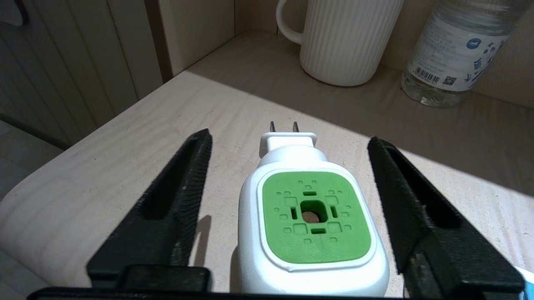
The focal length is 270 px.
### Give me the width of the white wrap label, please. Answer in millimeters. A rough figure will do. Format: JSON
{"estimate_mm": 65}

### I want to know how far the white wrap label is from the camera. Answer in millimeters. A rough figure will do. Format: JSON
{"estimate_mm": 243}

